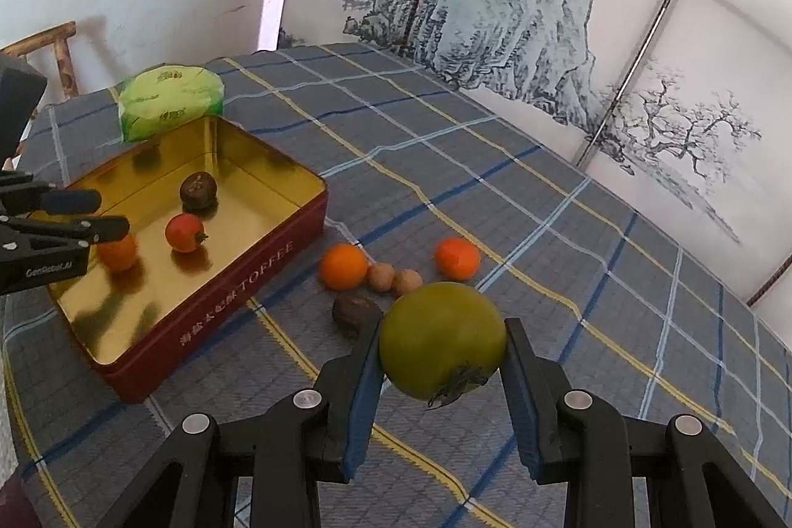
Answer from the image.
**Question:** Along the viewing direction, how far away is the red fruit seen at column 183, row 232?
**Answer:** That's 25.0 centimetres.

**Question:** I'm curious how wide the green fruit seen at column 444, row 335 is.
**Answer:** I'd estimate 3.7 centimetres.

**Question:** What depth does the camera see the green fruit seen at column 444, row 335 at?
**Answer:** The green fruit seen at column 444, row 335 sits about 9.9 centimetres away.

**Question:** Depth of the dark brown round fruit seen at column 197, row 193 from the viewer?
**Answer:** It's 29.1 centimetres away.

